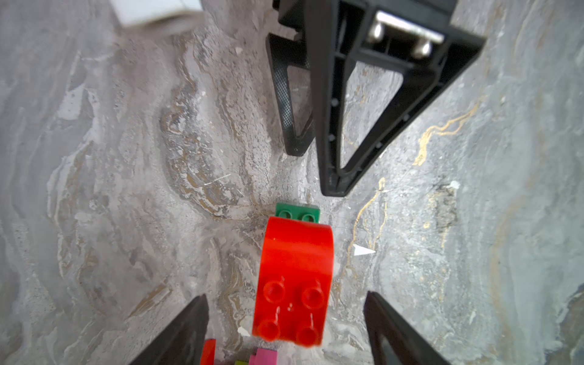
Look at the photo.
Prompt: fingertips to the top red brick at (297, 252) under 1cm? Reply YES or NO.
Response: NO.

